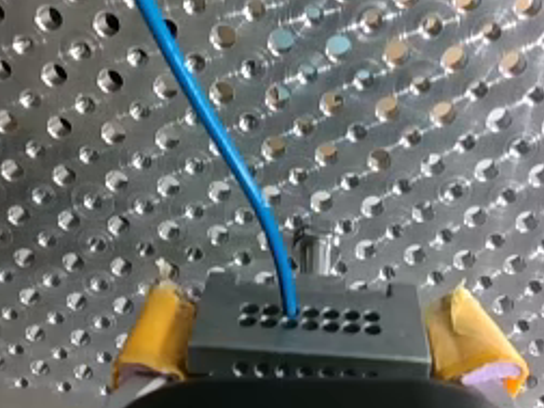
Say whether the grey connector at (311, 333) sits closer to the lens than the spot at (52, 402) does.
yes
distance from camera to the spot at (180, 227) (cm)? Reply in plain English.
The camera is separated from the spot at (180, 227) by 26.7 cm.
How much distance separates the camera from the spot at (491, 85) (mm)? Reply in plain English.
Relative to the camera, the spot at (491, 85) sits at a depth of 228 mm.
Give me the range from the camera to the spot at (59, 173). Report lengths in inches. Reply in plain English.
The distance between the lens and the spot at (59, 173) is 10.3 in.
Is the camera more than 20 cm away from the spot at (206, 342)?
no
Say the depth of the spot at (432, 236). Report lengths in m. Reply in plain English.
The spot at (432, 236) sits 0.258 m from the camera.
